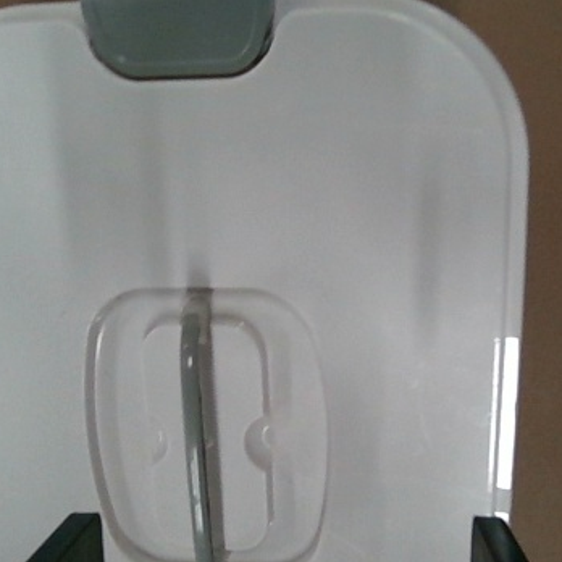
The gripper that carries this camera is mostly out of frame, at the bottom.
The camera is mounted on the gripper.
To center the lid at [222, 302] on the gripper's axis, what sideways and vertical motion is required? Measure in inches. In gripper coordinates, pointing the fingers straight at the lid at [222, 302] calls for a shift of 1.1 in to the left and 2.4 in up.
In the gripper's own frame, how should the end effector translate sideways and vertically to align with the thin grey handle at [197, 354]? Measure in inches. Move 1.5 in to the left and 1.6 in up.
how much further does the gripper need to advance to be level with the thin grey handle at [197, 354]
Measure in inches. About 3.0 in, forward only.
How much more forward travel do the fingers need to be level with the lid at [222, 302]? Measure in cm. The lid at [222, 302] is 7.6 cm ahead.
